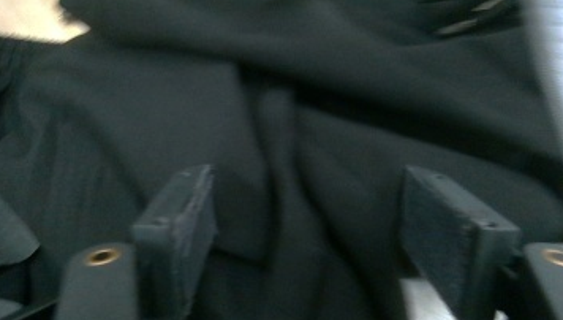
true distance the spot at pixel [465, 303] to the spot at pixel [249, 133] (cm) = 12
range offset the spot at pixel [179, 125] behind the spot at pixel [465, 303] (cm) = 10
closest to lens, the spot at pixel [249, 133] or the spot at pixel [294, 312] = spot at pixel [294, 312]
